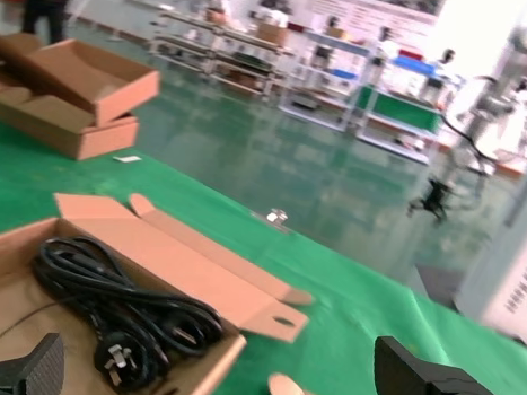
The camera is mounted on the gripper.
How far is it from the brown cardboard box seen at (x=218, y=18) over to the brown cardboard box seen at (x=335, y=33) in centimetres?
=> 149.9 cm
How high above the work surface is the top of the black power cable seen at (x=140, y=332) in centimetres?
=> 6.3 cm
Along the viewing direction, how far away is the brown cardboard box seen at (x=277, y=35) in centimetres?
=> 524.5 cm
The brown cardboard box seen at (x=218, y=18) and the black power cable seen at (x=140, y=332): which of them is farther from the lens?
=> The brown cardboard box
